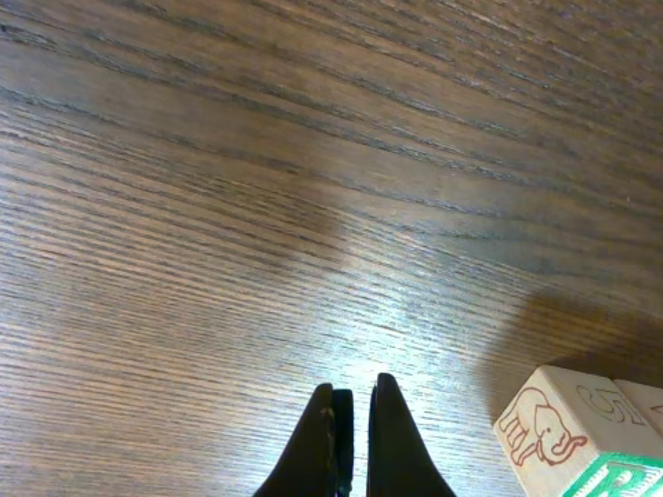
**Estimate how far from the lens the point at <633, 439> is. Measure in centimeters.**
11.9 centimeters

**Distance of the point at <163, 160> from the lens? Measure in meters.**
0.091 meters

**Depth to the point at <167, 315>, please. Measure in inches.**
4.3 inches

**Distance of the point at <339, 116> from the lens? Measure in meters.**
0.091 meters

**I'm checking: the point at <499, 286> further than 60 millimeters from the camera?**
yes

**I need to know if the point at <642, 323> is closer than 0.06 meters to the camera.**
no

